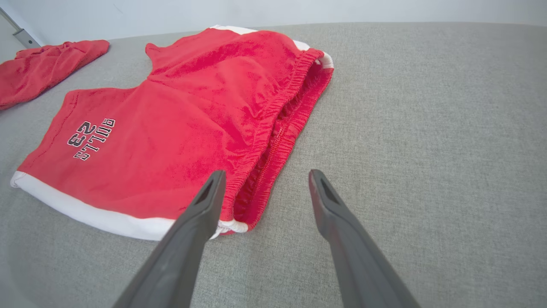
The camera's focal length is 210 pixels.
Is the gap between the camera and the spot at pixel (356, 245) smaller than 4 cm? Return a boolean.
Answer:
False
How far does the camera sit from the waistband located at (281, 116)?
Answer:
Depth: 19.5 cm.
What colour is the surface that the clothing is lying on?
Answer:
The surface is grey.
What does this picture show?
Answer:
It shows red shorts with white edging lying on a grey surface in front of two dark gripper fingers.
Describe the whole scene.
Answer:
A pair of red shorts with white trim and an elastic waistband lies on a grey, fabric-like surface, with lettering and the number 23 on one leg. Part of another red piece of cloth is at the left edge. Two dark gripper fingers reach in from the bottom of the picture.
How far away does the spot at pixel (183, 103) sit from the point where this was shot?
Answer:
Looks like 22.1 cm.
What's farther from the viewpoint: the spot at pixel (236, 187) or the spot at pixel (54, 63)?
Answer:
The spot at pixel (54, 63) is further away.
